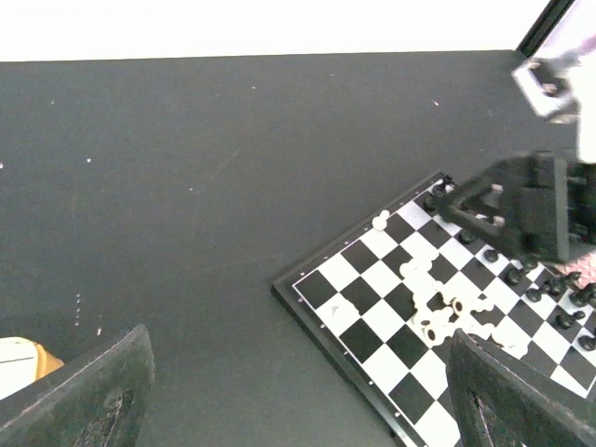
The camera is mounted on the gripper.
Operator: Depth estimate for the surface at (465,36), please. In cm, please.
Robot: The surface at (465,36) sits about 73.5 cm away.
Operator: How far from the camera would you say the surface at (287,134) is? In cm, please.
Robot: 49.5 cm.
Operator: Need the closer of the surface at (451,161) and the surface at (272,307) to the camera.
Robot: The surface at (272,307) is in front.
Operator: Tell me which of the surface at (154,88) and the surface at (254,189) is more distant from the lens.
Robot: The surface at (154,88) sits farther back.
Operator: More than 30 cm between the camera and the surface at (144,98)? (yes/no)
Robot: Yes
